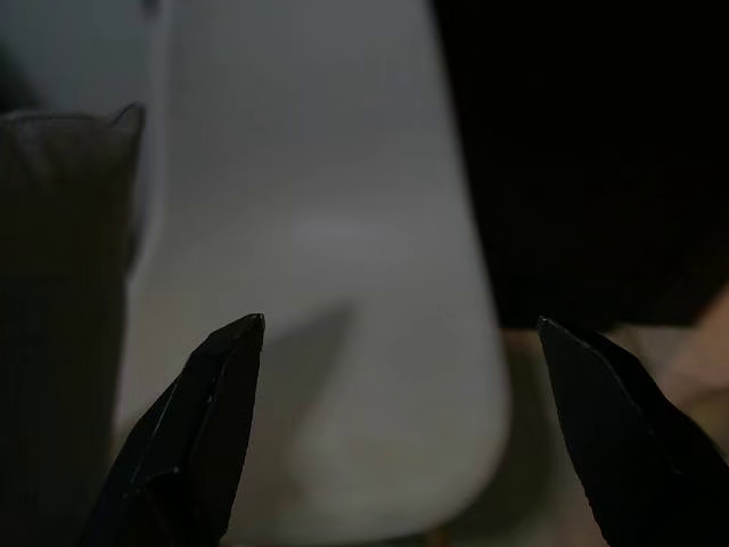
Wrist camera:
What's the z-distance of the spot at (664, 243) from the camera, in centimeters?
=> About 84.3 centimeters.
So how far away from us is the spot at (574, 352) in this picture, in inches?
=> That's 3.8 inches.
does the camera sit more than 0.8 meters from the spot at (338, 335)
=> no
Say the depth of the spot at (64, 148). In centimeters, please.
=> The camera is 24.4 centimeters from the spot at (64, 148).
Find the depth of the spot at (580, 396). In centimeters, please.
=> Depth: 9.4 centimeters.
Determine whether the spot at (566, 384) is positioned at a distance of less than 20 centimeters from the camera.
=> yes
